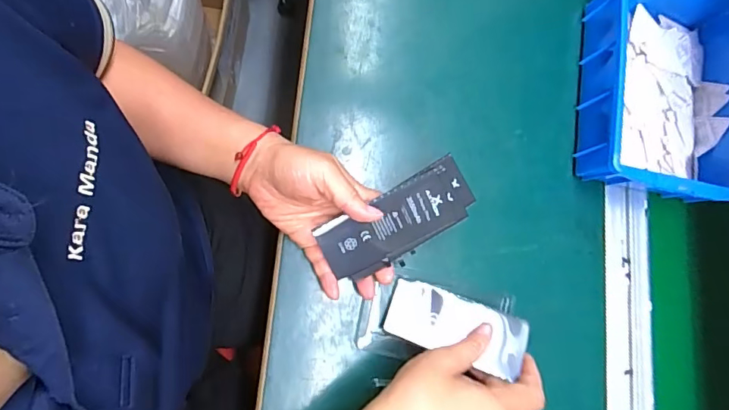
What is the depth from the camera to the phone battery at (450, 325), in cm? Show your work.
Edges: (389, 300), (525, 353)
Physical span across the line of sight ≈ 12.0 cm
Apparent span = √((525 - 389)² + (353 - 300)²) = 146 px
Focal length ≈ 480 px
Depth = focal length × physical span / apparent span = 480 × 12.0 / 146 = 39.5 cm
